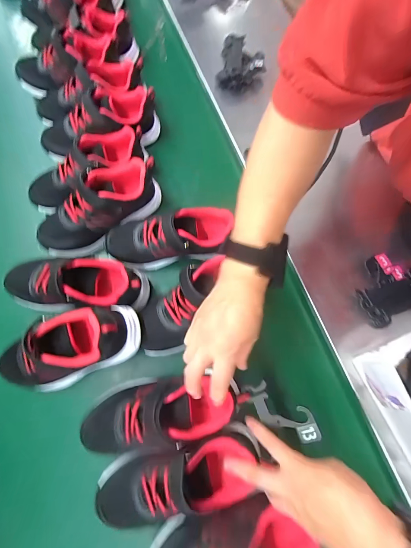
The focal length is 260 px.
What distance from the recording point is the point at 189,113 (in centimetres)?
53.7

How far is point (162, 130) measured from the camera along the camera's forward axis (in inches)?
20.32

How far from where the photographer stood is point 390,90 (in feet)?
0.65

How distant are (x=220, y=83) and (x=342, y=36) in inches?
14.90

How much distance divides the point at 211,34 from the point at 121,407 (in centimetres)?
77.1

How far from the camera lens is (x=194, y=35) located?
1.928 feet

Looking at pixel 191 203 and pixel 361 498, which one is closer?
pixel 361 498

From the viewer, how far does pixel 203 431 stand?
317 millimetres

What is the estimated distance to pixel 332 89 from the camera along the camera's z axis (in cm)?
20.2

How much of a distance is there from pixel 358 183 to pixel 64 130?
57.3cm

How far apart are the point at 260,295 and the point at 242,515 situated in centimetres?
25.8

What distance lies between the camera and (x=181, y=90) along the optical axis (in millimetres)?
552

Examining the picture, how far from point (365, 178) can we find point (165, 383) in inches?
20.88

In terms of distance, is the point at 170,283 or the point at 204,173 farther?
the point at 204,173

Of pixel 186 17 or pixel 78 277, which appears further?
pixel 186 17

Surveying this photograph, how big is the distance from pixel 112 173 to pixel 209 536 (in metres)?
0.51

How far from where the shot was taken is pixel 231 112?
1.702 ft

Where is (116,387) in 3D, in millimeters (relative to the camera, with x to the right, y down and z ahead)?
(-128, 165, 373)

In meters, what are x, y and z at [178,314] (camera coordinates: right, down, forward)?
(-0.038, 0.057, 0.361)

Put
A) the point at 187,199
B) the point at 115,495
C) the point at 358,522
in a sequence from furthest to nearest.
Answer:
the point at 187,199
the point at 115,495
the point at 358,522

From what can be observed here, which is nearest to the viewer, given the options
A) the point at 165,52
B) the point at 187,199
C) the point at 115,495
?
the point at 115,495

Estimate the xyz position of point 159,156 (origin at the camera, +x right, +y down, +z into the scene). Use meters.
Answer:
(-0.089, -0.229, 0.501)

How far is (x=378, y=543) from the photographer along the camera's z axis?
19.4 centimetres
